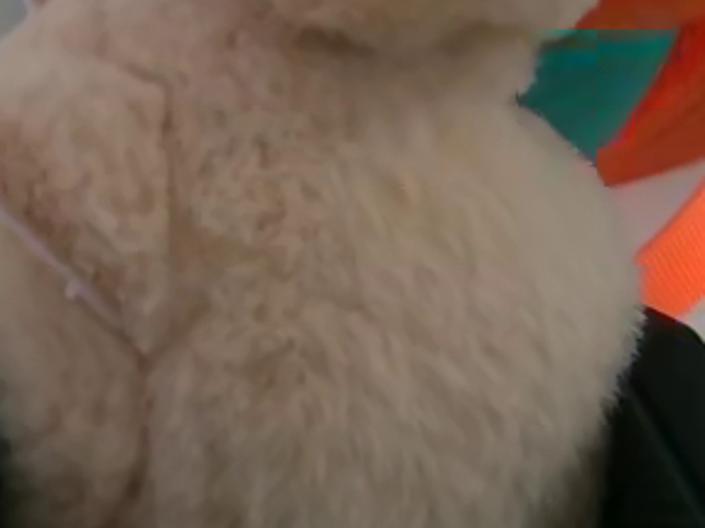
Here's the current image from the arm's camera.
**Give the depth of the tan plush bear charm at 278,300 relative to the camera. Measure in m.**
0.064 m

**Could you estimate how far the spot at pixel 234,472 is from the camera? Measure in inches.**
2.5 in

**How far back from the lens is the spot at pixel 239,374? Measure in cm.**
6.4 cm

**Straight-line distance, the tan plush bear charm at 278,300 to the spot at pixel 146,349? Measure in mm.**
10 mm

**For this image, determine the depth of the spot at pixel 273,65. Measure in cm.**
6.8 cm

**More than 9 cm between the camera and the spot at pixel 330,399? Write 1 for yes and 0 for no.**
0

